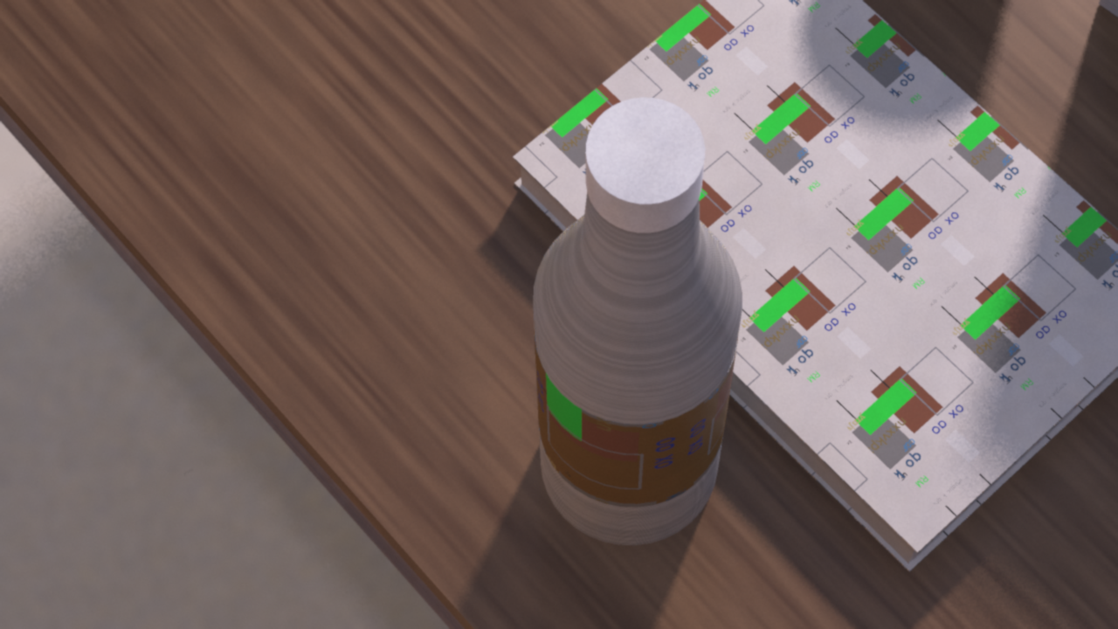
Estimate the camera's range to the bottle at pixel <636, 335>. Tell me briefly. It's 0.666 metres away.
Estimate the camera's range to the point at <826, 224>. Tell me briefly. It's 0.834 metres away.
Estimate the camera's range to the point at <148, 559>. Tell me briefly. It's 1.491 metres away.
